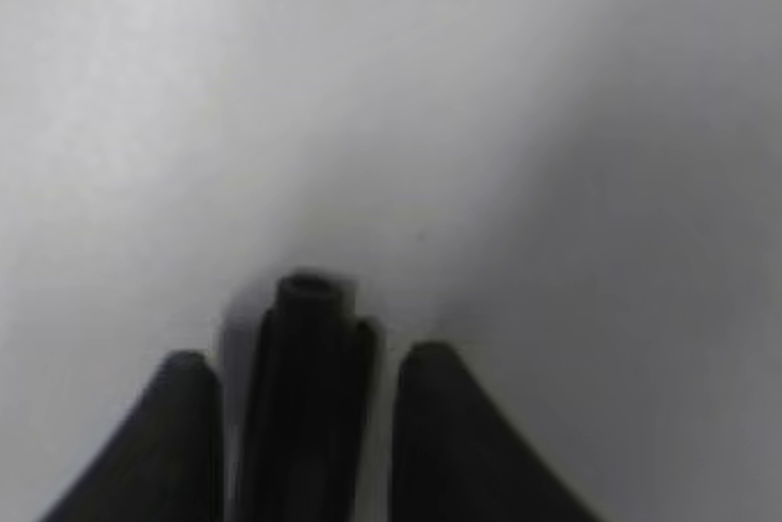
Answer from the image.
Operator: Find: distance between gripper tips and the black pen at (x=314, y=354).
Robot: I'd put it at 0.9 cm.
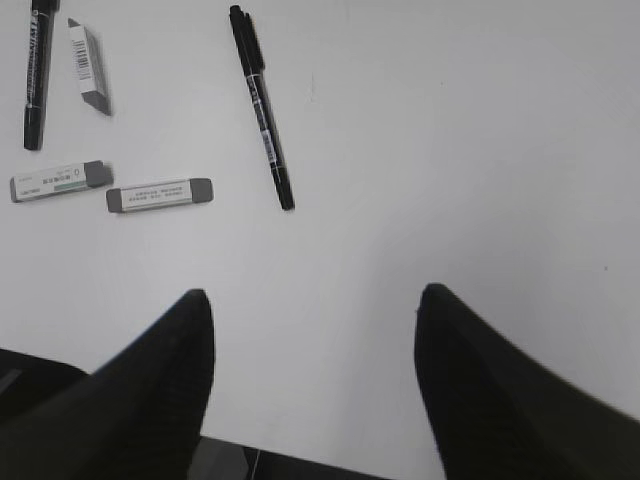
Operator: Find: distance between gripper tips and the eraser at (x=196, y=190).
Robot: I'd put it at 21.3 cm.
